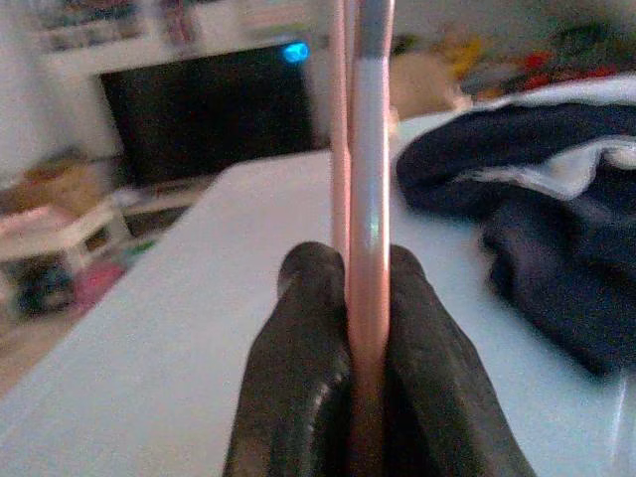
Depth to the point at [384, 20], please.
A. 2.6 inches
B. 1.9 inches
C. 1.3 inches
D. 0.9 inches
A.
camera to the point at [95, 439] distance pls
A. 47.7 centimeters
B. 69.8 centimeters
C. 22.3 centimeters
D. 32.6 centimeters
C.
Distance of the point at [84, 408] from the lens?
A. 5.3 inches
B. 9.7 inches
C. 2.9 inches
B.
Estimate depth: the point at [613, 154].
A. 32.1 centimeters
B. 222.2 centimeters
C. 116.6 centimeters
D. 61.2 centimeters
A.
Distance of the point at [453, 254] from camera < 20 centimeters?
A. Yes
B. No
B.
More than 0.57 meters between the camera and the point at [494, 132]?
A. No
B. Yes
A.
